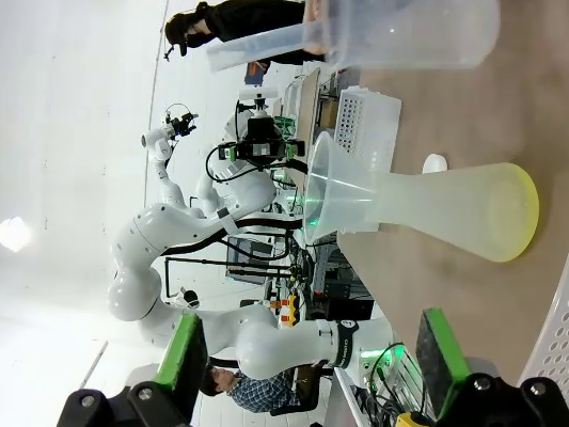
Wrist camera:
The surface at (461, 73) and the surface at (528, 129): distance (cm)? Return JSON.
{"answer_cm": 17.7}
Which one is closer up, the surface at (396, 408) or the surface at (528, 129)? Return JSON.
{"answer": "surface at (528, 129)"}
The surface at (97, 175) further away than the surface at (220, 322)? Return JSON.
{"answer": true}
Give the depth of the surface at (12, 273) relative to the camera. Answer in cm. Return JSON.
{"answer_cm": 419.0}
